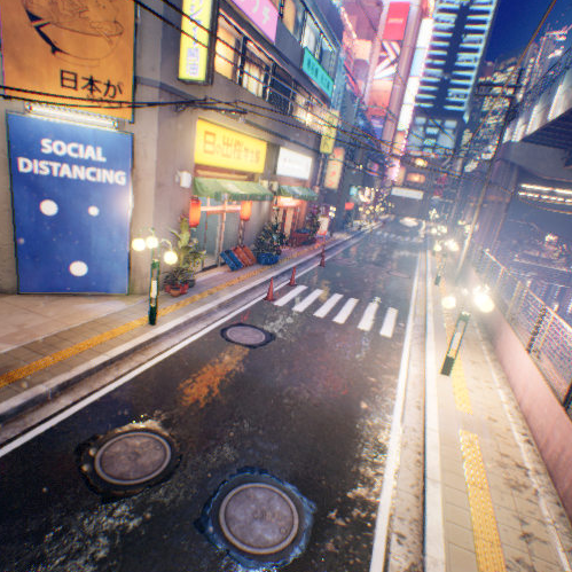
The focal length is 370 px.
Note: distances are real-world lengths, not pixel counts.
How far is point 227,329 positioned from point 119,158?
17.3ft

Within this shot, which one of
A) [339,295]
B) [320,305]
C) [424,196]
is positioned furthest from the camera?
[424,196]

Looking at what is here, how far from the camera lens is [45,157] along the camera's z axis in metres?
8.84

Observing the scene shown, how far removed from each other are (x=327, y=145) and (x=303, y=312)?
14.8 m

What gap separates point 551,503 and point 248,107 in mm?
14203

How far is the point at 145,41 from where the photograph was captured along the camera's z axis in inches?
359

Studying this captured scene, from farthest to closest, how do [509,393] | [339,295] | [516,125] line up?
[516,125]
[339,295]
[509,393]

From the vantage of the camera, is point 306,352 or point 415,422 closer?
point 415,422

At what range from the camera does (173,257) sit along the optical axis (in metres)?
8.49

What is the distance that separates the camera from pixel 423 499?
17.5 ft

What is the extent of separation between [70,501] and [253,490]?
2351 millimetres

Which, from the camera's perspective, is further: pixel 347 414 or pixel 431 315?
pixel 431 315

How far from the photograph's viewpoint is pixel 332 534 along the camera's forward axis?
184 inches

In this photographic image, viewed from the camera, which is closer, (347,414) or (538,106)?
(347,414)

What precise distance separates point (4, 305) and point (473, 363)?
12.3m

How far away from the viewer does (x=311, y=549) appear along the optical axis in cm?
443

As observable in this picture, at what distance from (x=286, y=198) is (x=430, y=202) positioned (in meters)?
63.9

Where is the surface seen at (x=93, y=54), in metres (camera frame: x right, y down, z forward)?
(-4.48, -5.37, 8.62)

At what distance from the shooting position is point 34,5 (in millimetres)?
7959

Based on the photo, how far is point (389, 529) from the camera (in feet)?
16.0

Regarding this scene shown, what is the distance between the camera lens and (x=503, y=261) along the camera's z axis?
2601 centimetres

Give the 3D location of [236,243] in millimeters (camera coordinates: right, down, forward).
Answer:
(-2307, -1955, 17171)

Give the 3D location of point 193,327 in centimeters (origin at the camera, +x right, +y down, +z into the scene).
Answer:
(-253, 114, 991)
